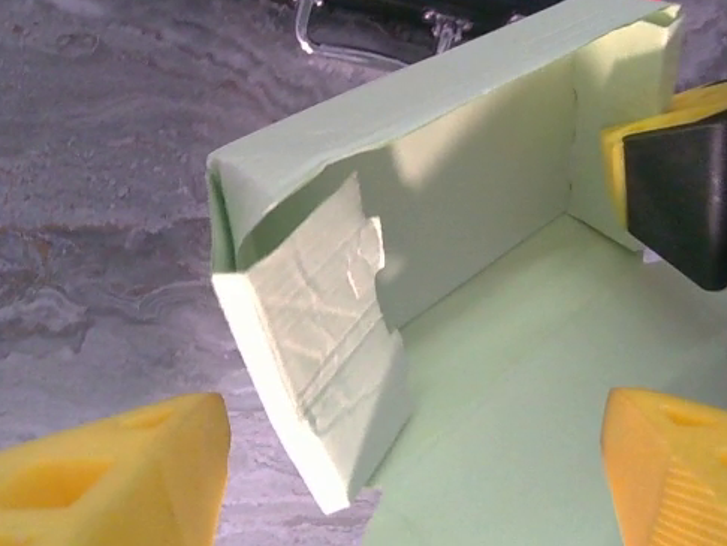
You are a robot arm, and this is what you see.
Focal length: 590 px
Q: Is the gripper located left or right of the paper box located at 439,298 in the camera view?
A: left
Q: Does a forward move of 7 inches leave the gripper's fingertips short of the paper box located at 439,298? Reply YES or NO.
A: NO
